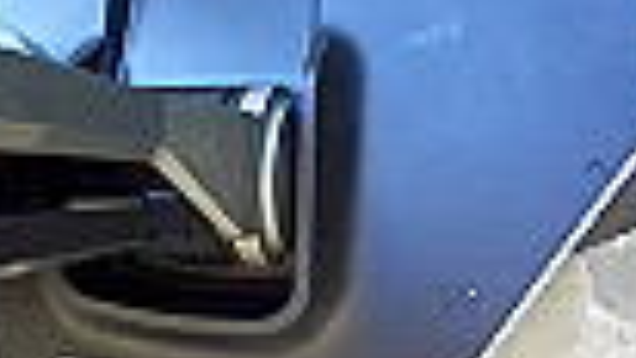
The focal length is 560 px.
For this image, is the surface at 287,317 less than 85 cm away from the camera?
yes
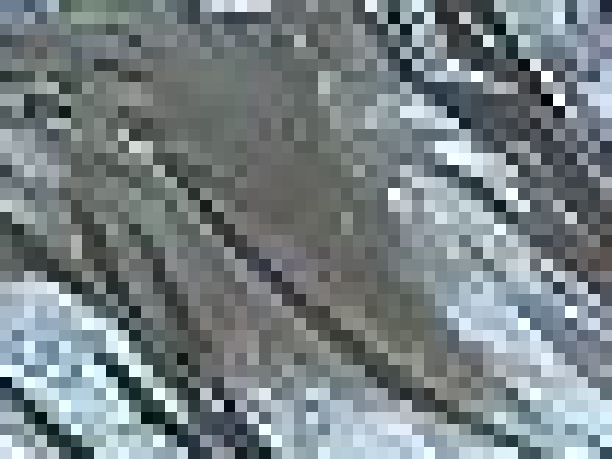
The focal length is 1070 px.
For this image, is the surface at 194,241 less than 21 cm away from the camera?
yes
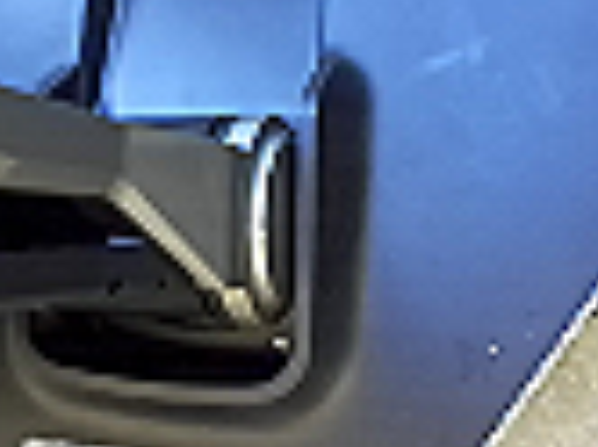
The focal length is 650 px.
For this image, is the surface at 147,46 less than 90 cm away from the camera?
yes
